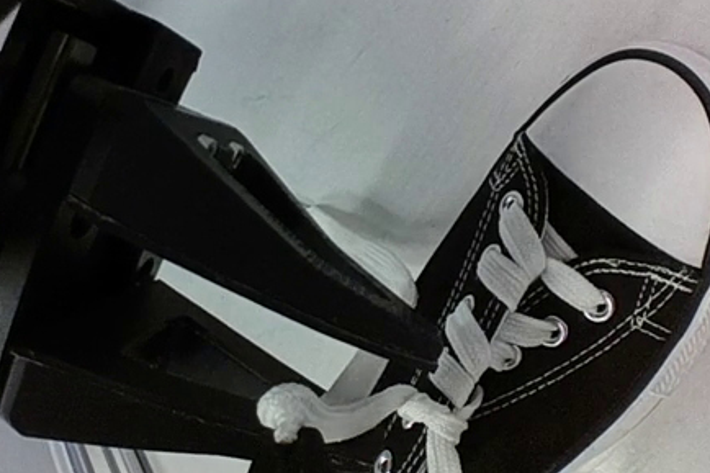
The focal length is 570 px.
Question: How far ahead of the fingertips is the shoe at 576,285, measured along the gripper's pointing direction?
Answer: 4.8 cm.

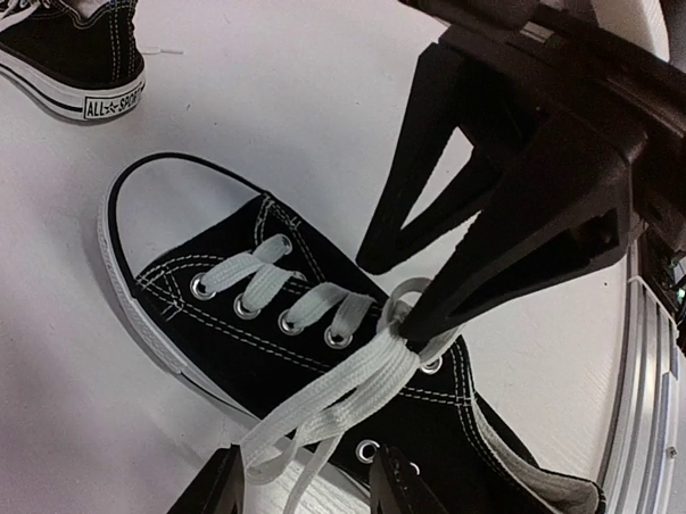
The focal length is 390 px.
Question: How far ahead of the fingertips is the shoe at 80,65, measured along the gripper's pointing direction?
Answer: 14.2 cm.

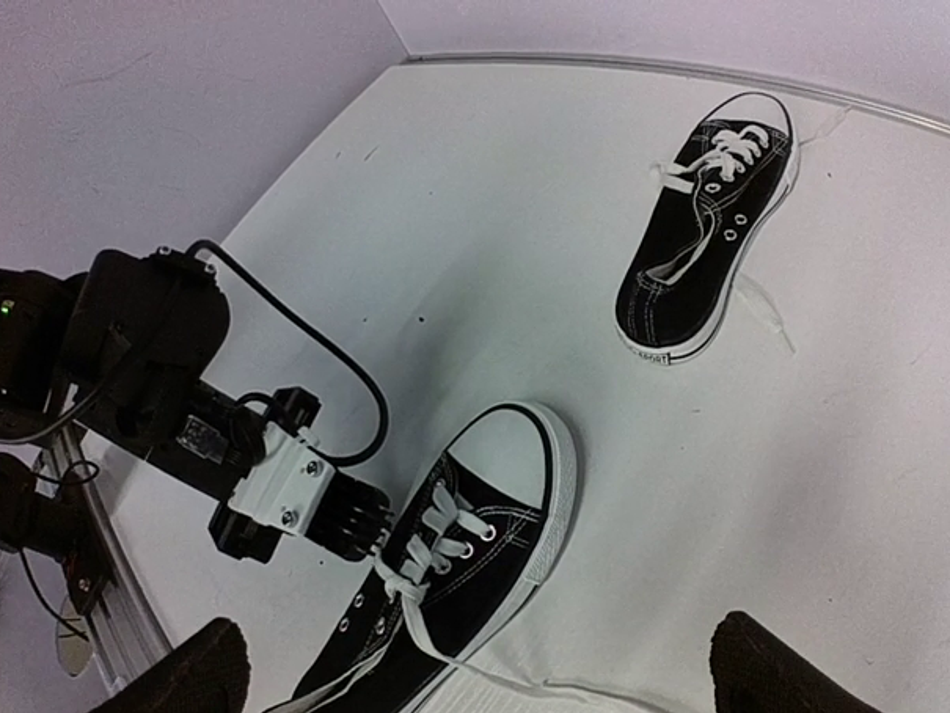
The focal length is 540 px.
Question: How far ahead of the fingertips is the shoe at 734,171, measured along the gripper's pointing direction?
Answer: 29.4 cm.

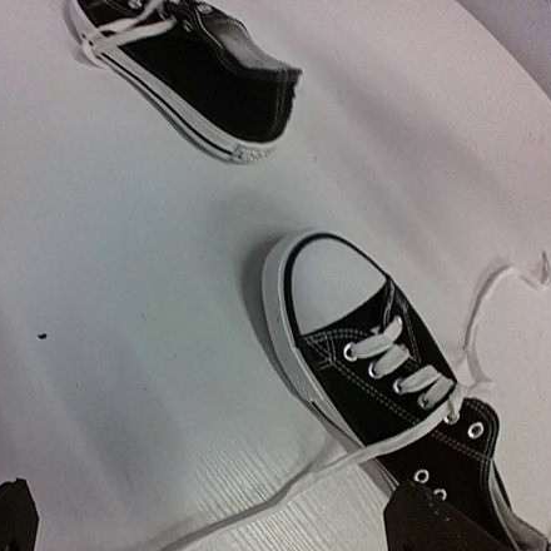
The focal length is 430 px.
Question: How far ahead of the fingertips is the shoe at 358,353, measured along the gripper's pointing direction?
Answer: 11.4 cm.

